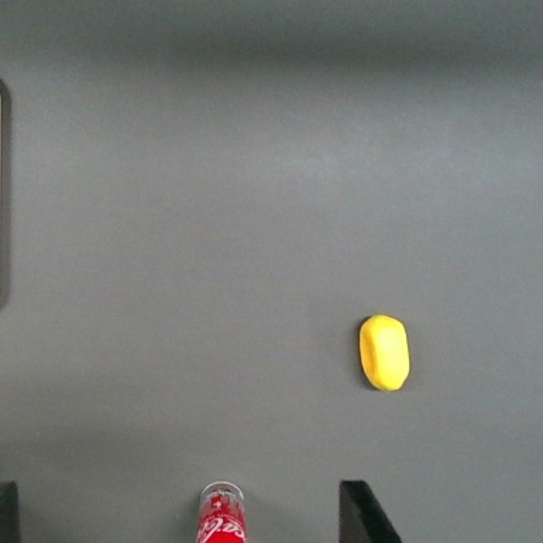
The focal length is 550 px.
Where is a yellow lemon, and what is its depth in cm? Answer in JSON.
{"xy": [384, 350], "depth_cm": 56.2}
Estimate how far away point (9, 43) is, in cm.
55.6
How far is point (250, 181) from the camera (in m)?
0.576
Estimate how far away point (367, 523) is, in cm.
11.2
